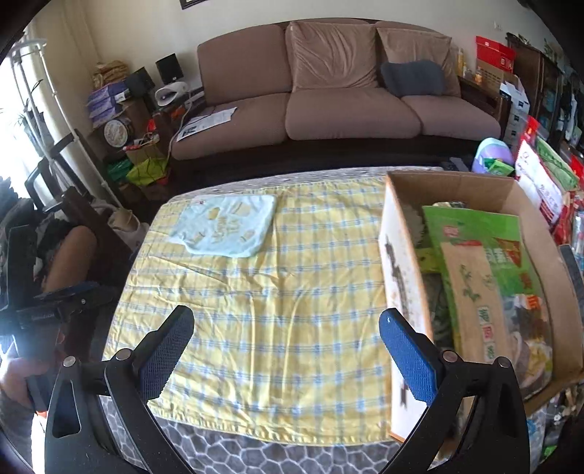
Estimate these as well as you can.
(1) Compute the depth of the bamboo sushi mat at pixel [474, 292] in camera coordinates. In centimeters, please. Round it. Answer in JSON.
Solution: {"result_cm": 18}
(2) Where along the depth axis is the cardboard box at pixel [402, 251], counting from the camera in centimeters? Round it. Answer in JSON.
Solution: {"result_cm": 24}
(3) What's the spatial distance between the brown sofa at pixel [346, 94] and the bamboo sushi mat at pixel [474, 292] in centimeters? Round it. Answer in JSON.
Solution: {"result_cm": 115}
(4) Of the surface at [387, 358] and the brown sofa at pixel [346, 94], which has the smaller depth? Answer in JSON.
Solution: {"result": "surface at [387, 358]"}
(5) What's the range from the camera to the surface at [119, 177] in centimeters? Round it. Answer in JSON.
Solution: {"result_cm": 126}
